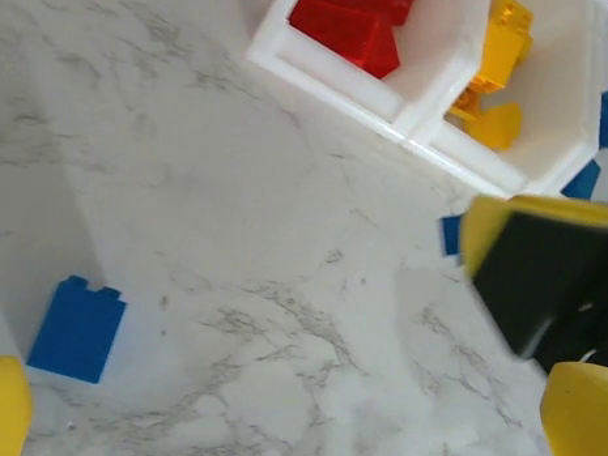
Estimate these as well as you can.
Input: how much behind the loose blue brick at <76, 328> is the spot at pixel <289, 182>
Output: The extra depth of the spot at pixel <289, 182> over the loose blue brick at <76, 328> is 4.3 inches.
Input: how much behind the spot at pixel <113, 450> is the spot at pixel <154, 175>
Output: The extra depth of the spot at pixel <154, 175> over the spot at pixel <113, 450> is 1.5 inches.
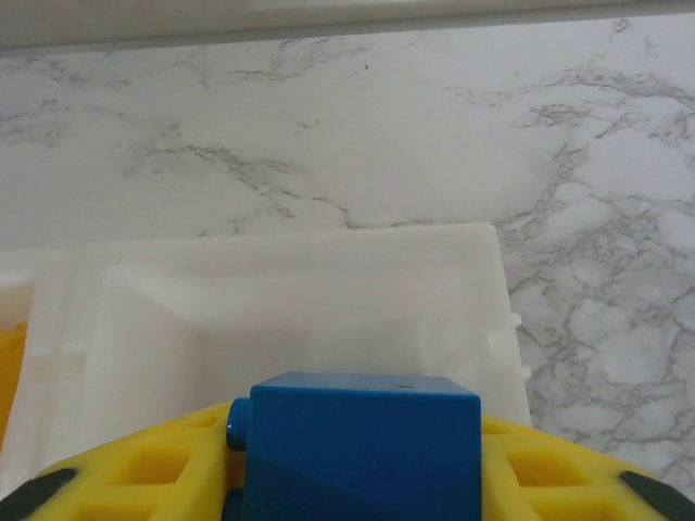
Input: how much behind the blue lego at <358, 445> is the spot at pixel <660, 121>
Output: The extra depth of the spot at pixel <660, 121> over the blue lego at <358, 445> is 6.2 inches.
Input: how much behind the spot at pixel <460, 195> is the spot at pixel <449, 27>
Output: The extra depth of the spot at pixel <449, 27> over the spot at pixel <460, 195> is 1.7 inches.
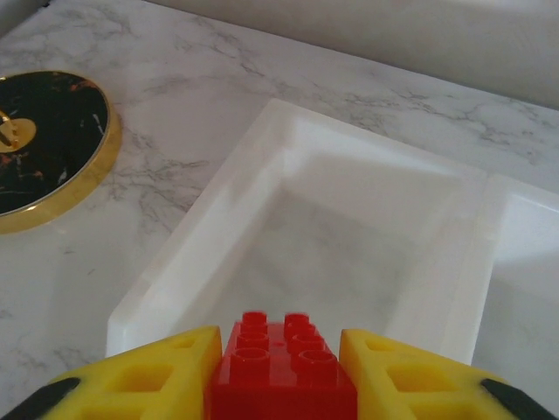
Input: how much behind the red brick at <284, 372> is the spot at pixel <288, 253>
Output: The extra depth of the spot at pixel <288, 253> over the red brick at <284, 372> is 6.1 inches.
